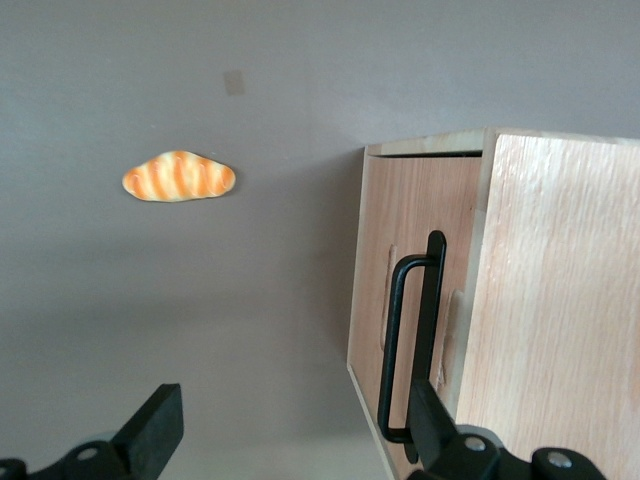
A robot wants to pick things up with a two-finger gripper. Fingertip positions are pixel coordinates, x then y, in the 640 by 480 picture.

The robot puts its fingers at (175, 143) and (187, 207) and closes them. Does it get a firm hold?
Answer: Yes

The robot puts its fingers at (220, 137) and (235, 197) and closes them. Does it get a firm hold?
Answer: No

